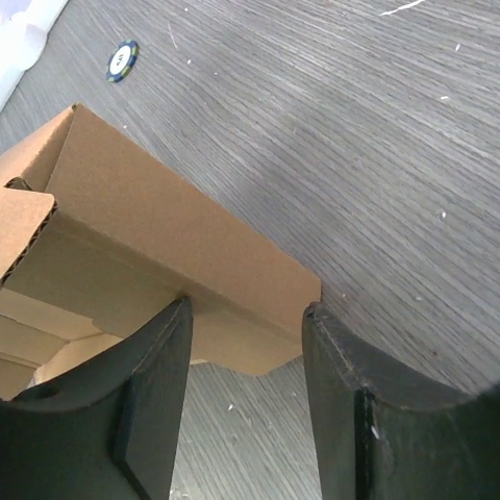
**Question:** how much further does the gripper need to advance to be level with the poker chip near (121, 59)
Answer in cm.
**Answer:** 29.7 centimeters

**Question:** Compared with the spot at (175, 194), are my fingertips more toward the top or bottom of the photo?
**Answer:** bottom

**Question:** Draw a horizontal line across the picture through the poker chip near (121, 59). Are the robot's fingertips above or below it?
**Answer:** below

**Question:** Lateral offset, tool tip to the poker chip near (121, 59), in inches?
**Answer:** 4.3 inches left

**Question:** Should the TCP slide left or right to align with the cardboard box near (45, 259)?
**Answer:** left

